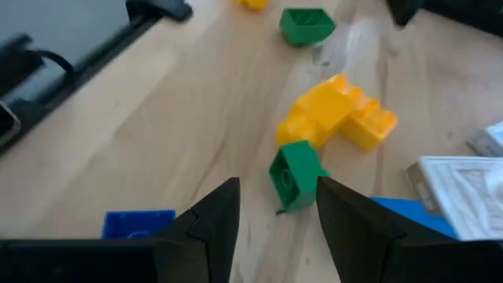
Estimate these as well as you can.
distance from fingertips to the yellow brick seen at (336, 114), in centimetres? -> About 8.8 centimetres straight-line.
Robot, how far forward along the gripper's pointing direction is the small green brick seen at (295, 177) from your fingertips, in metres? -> 0.029 metres ahead.
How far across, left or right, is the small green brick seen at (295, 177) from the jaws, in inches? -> 0.5 inches right to line up with the small green brick seen at (295, 177).
